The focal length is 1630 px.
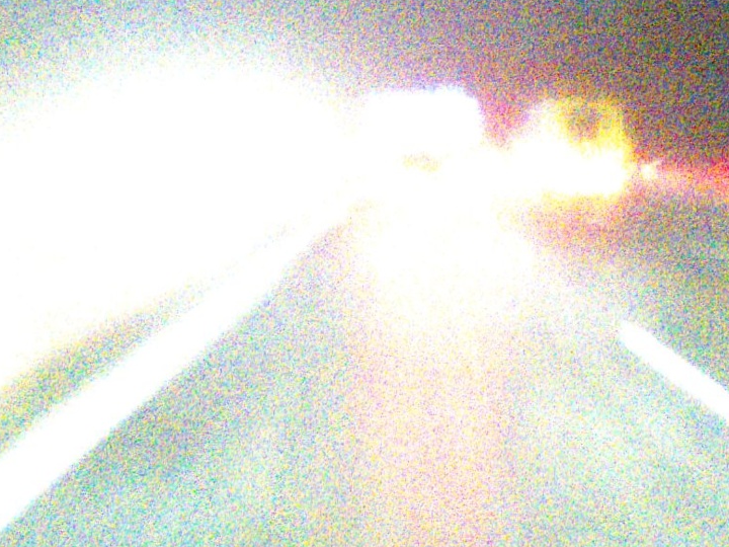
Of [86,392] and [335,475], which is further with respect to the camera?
[86,392]

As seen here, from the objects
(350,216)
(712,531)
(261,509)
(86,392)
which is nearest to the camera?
(712,531)

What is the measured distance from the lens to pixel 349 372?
38.2 feet

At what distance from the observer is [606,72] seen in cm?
6882

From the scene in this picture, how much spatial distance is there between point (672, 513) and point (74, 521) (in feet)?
8.58

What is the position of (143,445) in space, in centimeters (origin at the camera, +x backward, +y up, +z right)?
(-907, -89, -120)

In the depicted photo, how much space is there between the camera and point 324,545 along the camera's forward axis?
21.7ft

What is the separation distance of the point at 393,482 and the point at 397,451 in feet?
2.88

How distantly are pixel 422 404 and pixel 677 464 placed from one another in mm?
2479

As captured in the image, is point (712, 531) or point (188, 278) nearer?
point (712, 531)

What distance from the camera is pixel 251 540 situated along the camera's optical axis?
22.4ft

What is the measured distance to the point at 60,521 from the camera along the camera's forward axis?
7168 mm

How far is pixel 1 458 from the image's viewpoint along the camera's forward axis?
27.0 ft

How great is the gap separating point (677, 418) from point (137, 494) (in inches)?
150

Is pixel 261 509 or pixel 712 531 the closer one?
pixel 712 531

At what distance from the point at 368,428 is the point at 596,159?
199 feet

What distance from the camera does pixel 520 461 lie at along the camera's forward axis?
8.49m

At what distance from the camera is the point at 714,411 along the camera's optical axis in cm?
1024

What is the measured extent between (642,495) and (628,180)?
205 feet

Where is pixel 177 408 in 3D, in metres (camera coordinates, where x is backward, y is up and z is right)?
(-10.04, -0.77, -1.13)

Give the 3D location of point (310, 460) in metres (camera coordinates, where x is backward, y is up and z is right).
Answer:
(-8.57, -0.92, -0.28)

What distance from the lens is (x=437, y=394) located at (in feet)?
35.5

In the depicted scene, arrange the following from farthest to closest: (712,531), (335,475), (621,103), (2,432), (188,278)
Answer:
(621,103), (188,278), (2,432), (335,475), (712,531)
